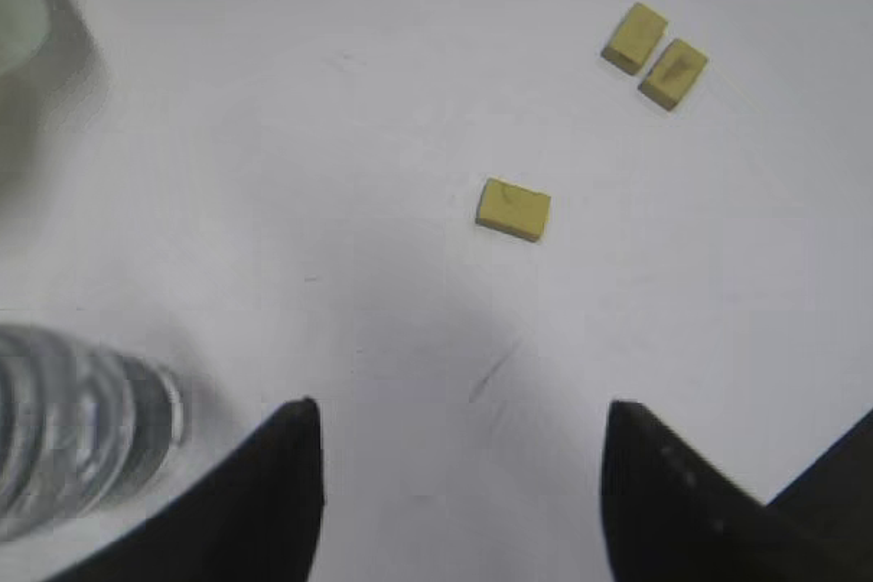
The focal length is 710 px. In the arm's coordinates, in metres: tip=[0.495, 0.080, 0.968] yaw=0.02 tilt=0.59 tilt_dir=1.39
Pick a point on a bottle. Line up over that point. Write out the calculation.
Bottle: pixel (85, 420)
Where the gripper would land: (392, 432)
Offset right in the image ≈ -0.088 m
Offset up in the image ≈ 0.007 m
Image right, in the arm's axes = (cos(yaw), sin(yaw)) = (cos(0.02), sin(0.02)) = (1.000, 0.020)
Image up, in the arm's axes = (-sin(yaw), cos(yaw)) = (-0.020, 1.000)
Move = offset right · image right + offset up · image up = -0.088 · (1.000, 0.020) + 0.007 · (-0.020, 1.000) = (-0.088, 0.005) m
New position = tip + move = (0.495, 0.080) + (-0.088, 0.005) = (0.407, 0.085) m
Distance to move = √((-0.088)² + 0.005²) = 0.088 m
Lined up before moving (within 0.02 m)? 0.088 ≥ 0.02, so no
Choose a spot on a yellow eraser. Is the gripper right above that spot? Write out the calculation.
Yellow eraser: pixel (511, 208)
Where the gripper would land: (392, 432)
Offset right in the image ≈ 0.052 m
Offset up in the image ≈ 0.103 m
Image right, in the arm's axes = (cos(yaw), sin(yaw)) = (cos(0.02), sin(0.02)) = (1.000, 0.020)
Image up, in the arm's axes = (-sin(yaw), cos(yaw)) = (-0.020, 1.000)
Move = offset right · image right + offset up · image up = 0.052 · (1.000, 0.020) + 0.103 · (-0.020, 1.000) = (0.050, 0.104) m
New position = tip + move = (0.495, 0.080) + (0.050, 0.104) = (0.545, 0.184) m
Distance to move = √(0.050² + 0.104²) = 0.115 m
Lined up (within 0.02 m)? 0.115 ≥ 0.02, so no
